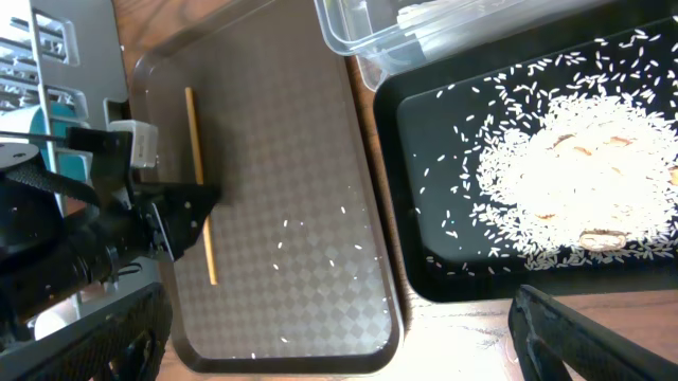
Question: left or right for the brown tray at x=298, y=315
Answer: Looks like left.

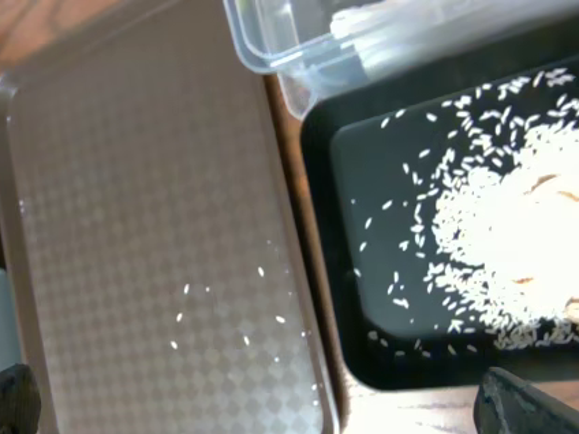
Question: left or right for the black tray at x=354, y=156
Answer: Looks like right.

